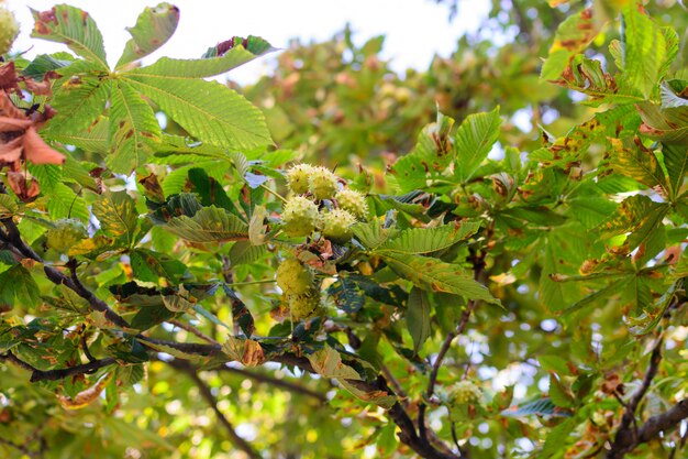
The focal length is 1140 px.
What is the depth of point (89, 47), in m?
1.18
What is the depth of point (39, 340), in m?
1.30
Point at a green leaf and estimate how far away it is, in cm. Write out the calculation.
Position in the image: (207, 110)
Edges: (129, 75), (272, 141)
Size in pixels = √((272 − 129)² + (141 − 75)²) = 157 px
True size ≈ 17.2 cm
Depth = focal length × true size ÷ size in pixels = 1140 × 17.2 ÷ 157 = 124.9 cm
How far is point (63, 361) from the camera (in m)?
1.34
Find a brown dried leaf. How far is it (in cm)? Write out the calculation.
Position in the image: (40, 150)
Edges: (24, 137), (62, 163)
Size in pixels = √((62 − 24)² + (163 − 137)²) = 46 px
True size ≈ 4.2 cm
Depth = focal length × true size ÷ size in pixels = 1140 × 4.2 ÷ 46 = 104.1 cm
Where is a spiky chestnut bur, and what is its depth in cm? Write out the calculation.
Position in the image: (66, 235)
Edges: (46, 243), (84, 226)
Size in pixels = √((84 − 46)² + (243 − 226)²) = 42 px
True size ≈ 4.7 cm
Depth = focal length × true size ÷ size in pixels = 1140 × 4.7 ÷ 42 = 127.6 cm
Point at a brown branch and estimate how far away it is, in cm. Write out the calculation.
Position in the image: (448, 345)
Edges: (420, 435), (484, 252)
Size in pixels = √((484 − 420)² + (435 − 252)²) = 194 px
True size ≈ 25.0 cm
Depth = focal length × true size ÷ size in pixels = 1140 × 25.0 ÷ 194 = 146.9 cm
